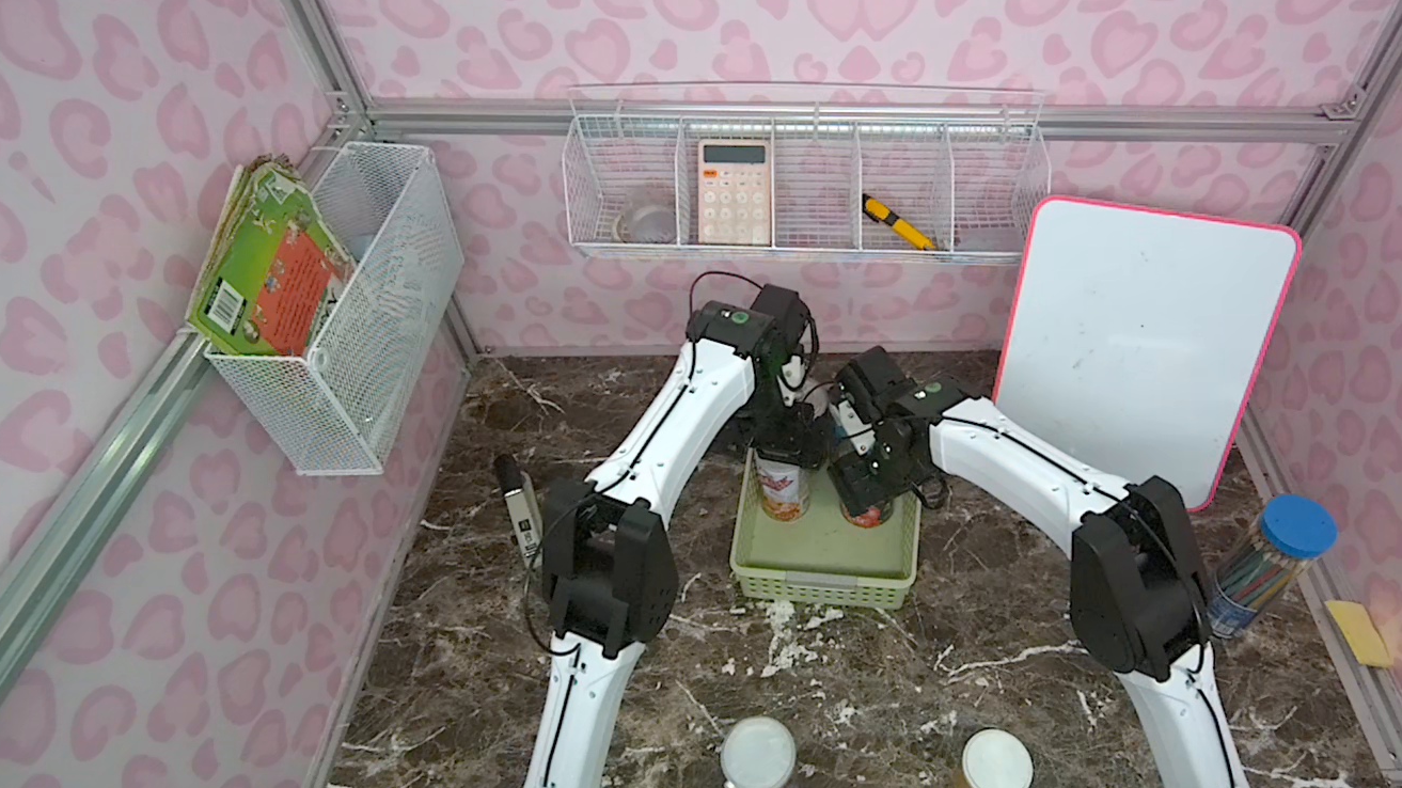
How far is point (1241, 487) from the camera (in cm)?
106.7
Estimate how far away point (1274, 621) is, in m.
0.942
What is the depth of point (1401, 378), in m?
0.942
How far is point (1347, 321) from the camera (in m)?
1.028
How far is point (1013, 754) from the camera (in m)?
0.780
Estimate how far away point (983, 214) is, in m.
1.045
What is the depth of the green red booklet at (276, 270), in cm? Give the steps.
Edge pixels: (248, 356), (305, 185)
Real size ≈ 17.5 cm
Size in pixels = √((305 - 248)² + (356 - 185)²) = 180 px
Focal length ≈ 800 px
Depth = focal length · real size / size in pixels = 800 · 17.5 / 180 = 77.8 cm
